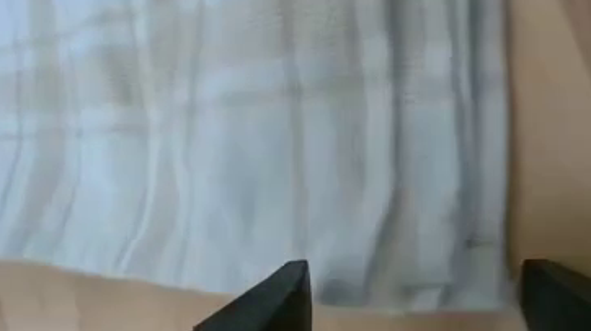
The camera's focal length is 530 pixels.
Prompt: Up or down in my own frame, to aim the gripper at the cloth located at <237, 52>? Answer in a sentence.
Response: For pointing at the cloth located at <237, 52>, the required vertical shift in the gripper frame is up.

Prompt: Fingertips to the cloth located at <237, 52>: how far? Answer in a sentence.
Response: Distance from the claw tips to the cloth located at <237, 52> is estimated at 0.081 m.

